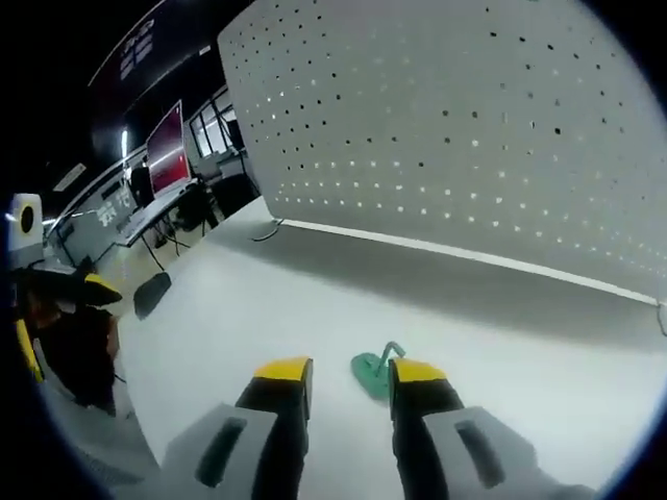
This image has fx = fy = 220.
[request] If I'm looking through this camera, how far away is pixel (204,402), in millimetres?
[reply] The depth is 138 millimetres.
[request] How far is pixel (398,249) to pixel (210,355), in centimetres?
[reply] Best guess: 24.7 centimetres.
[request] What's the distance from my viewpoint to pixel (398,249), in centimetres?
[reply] Its depth is about 25.9 centimetres.
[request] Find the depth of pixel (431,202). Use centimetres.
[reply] I'd say 20.8 centimetres.
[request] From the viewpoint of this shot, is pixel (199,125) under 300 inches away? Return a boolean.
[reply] True
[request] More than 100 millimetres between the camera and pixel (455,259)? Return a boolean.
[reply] True
